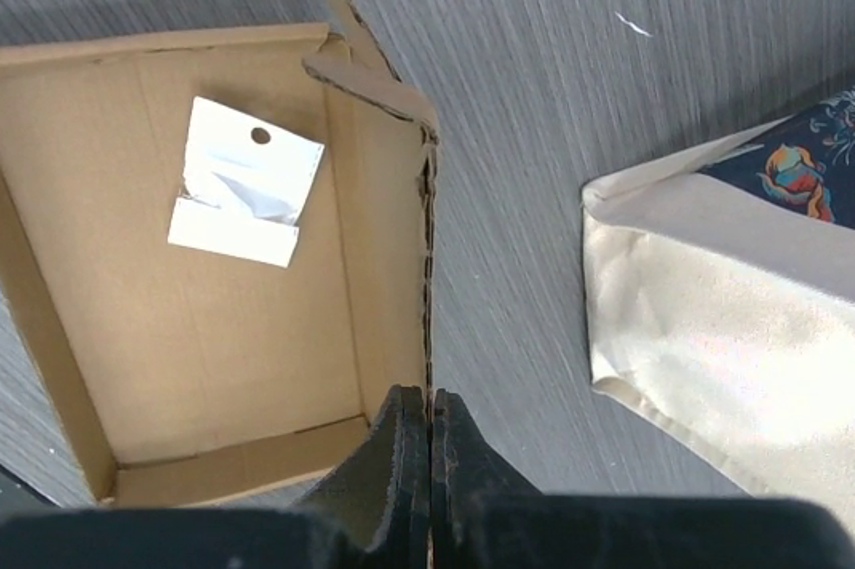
Measured across, the small white card located at <250, 170> comes to 5.0 centimetres.
Measured in 3D, the distance from the small white card located at <250, 170> to the box located at <210, 378> is 11.0 centimetres.
In this photo, of the small white card located at <250, 170> and the box located at <210, 378>, the more distant one is the box.
